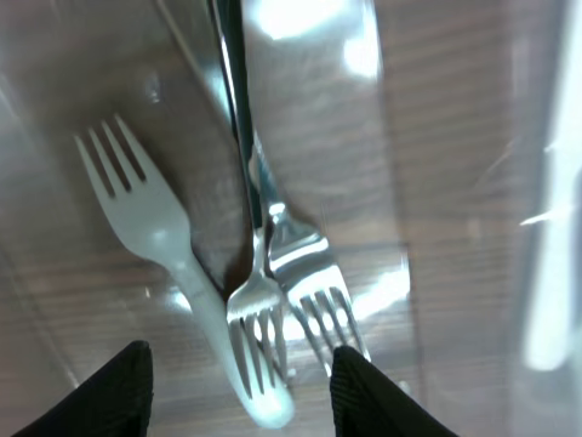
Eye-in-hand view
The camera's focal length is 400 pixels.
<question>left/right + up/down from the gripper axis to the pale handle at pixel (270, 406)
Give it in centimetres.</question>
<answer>right: 1.4 cm and down: 9.6 cm</answer>
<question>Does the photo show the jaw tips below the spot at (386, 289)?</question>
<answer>yes</answer>
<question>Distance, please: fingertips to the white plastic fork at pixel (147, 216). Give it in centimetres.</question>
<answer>7.9 cm</answer>
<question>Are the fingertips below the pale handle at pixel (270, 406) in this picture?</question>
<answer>no</answer>
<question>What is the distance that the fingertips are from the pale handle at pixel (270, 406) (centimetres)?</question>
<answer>11.6 cm</answer>
